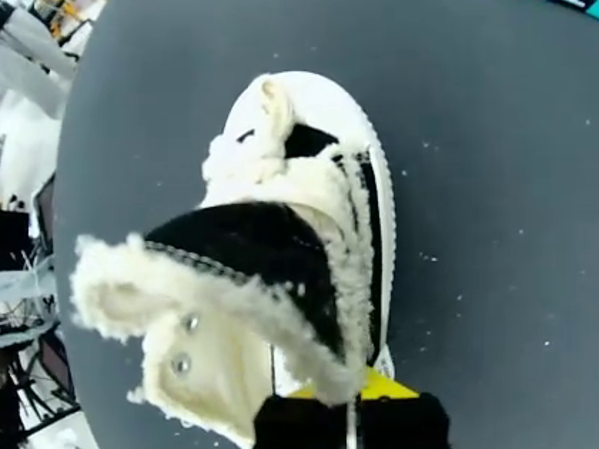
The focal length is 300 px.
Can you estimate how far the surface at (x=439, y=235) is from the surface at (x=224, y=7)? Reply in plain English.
Straight-line distance, the surface at (x=224, y=7) to the surface at (x=439, y=235): 27.9 cm.
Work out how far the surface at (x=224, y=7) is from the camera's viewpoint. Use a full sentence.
In this image, the depth of the surface at (x=224, y=7) is roughly 22.8 cm.
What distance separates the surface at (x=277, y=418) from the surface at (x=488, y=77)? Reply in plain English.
Straight-line distance, the surface at (x=277, y=418) to the surface at (x=488, y=77): 24.5 cm.
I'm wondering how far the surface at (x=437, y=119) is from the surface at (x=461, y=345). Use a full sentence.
The actual distance between the surface at (x=461, y=345) and the surface at (x=437, y=119) is close to 15.3 cm.
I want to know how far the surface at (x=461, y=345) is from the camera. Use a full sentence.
From the viewpoint of this photo, the surface at (x=461, y=345) is 16.1 cm away.
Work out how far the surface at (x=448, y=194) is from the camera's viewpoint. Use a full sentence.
The distance from the camera to the surface at (x=448, y=194) is 17.2 cm.
